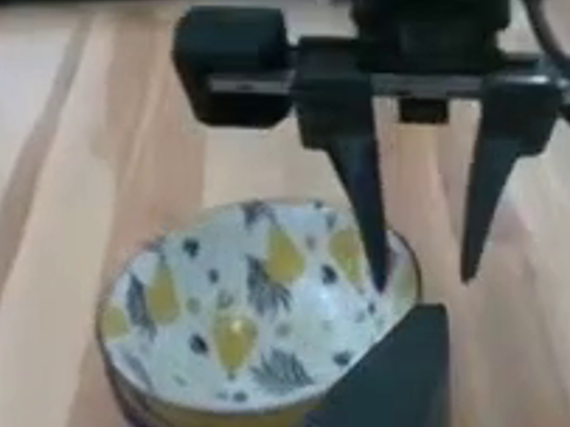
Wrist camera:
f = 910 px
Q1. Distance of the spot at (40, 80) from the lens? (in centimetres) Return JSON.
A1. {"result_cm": 62.4}

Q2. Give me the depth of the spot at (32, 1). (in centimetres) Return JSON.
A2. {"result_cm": 70.7}

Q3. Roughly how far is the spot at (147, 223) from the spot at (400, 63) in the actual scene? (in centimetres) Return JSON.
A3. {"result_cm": 21.9}

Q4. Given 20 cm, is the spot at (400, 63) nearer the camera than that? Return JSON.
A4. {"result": false}

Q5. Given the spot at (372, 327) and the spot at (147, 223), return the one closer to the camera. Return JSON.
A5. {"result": "spot at (372, 327)"}

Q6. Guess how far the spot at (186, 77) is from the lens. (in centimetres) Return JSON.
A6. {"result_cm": 33.8}

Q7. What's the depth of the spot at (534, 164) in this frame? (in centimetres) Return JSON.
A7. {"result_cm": 51.4}

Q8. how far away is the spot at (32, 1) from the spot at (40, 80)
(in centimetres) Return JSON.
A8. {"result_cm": 11.2}

